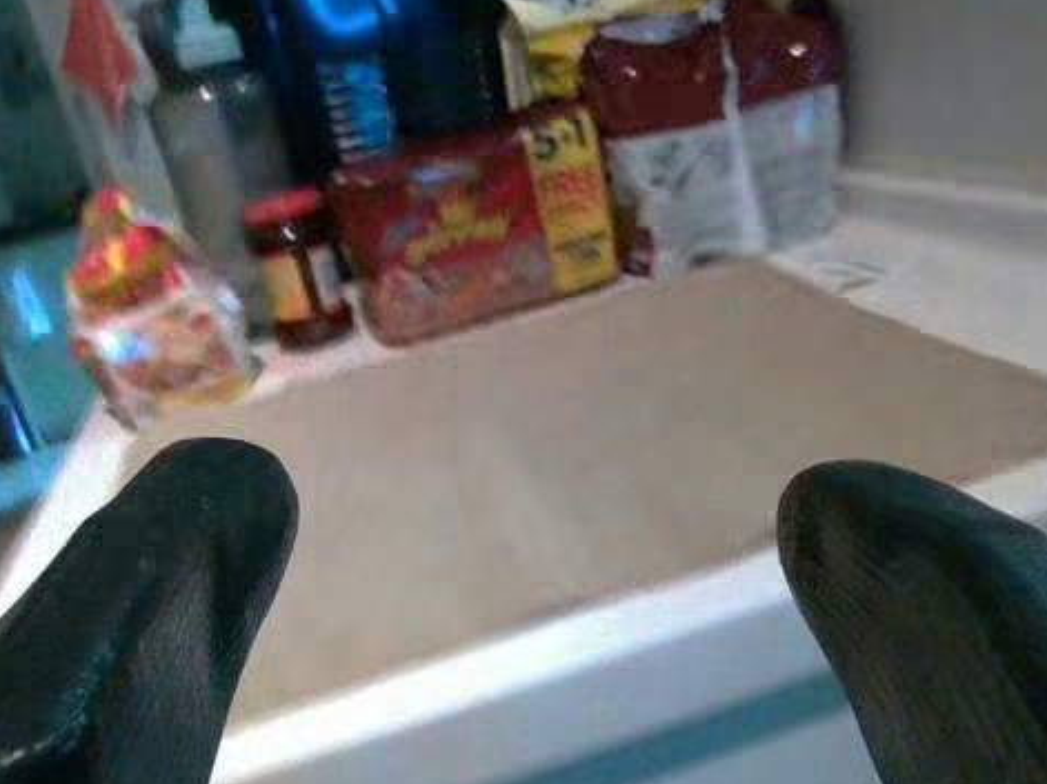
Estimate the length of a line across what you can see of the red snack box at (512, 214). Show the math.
True size ≈ 17.6 cm
Endpoints: (352, 263), (605, 186)
Size in pixels = sqrt((605 - 352)^2 + (263 - 186)^2) = 264 px
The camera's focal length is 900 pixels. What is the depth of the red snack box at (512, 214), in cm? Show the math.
Depth = focal length * true size / size in pixels = 900 * 17.6 / 264 = 60.0 cm
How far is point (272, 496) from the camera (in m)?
0.09
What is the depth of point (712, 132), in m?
0.58
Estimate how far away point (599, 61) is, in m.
0.59
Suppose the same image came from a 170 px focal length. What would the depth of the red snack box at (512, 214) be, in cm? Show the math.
Depth = focal length * true size / size in pixels = 170 * 17.6 / 264 = 11.3 cm
